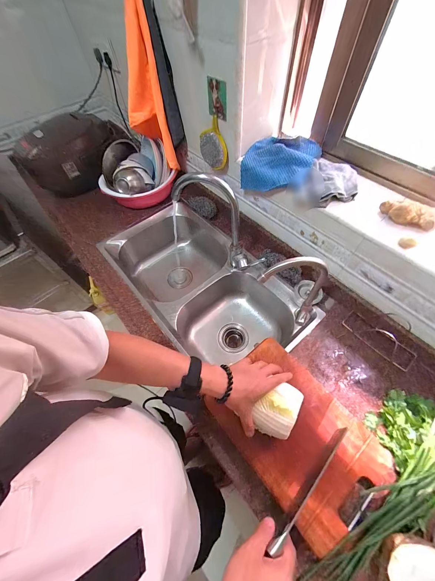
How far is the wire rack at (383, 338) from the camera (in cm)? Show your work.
Edges: (347, 315), (412, 364)
Physical size ≈ 20.4 cm
Size in the image = √((412 - 347)² + (364 - 315)²) = 81 px
Focal length ≈ 230 px
Depth = focal length × physical size / size in the image = 230 × 20.4 / 81 = 57.9 cm
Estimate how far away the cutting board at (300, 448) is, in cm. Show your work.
Edges: (206, 397), (336, 544)
Physical size ≈ 44.0 cm
Size in the image = √((336 - 206)² + (544 - 397)²) = 196 px
Depth = focal length × physical size / size in the image = 230 × 44.0 / 196 = 51.6 cm
